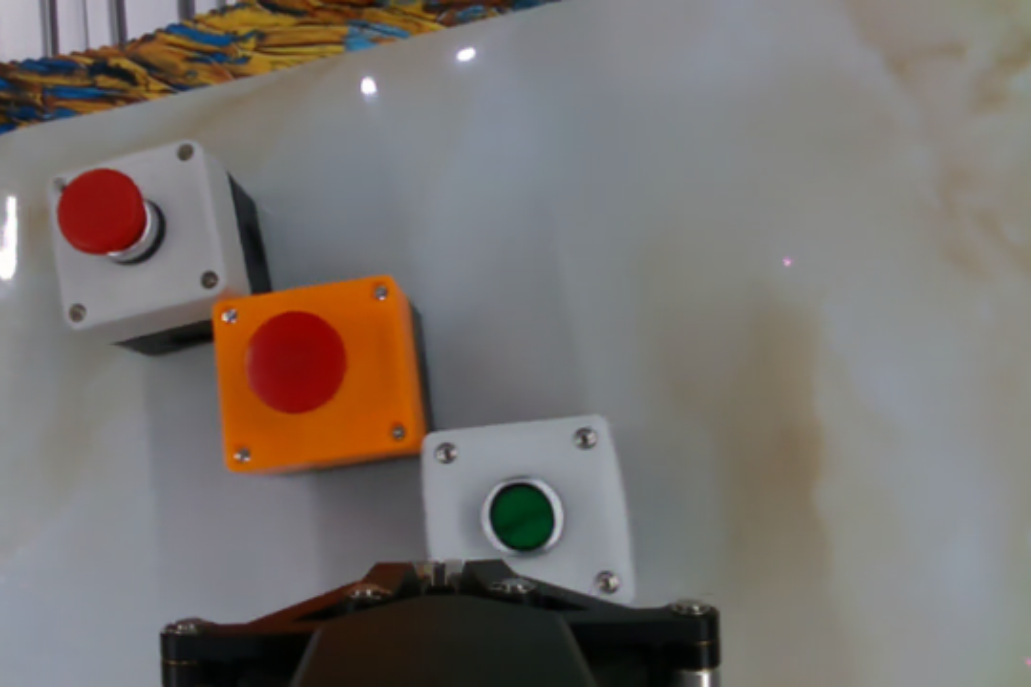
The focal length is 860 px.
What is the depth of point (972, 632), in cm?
35.6
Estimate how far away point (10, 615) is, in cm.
42.4
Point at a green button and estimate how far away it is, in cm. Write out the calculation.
Position in the image: (522, 508)
Edge pixels: (522, 483), (522, 550)
Size in the image = 550 - 483 = 67 px
Physical size: about 2.4 cm
Distance = focal length * physical size / size in the image = 860 * 2.4 / 67 = 30.8 cm
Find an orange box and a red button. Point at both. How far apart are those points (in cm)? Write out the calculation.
Orange box: at (321, 378), depth: about 32.9 cm
Red button: at (296, 350), depth: about 33.2 cm
Offset in the image plane: about 1.5 cm
Depth offset = 33.2 - 32.9 = 0.3 cm
Total distance = sqrt(offset in the image plane^2 + depth offset^2) = sqrt(1.5^2 + 0.3^2) = 1.5 cm
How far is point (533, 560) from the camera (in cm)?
31.5
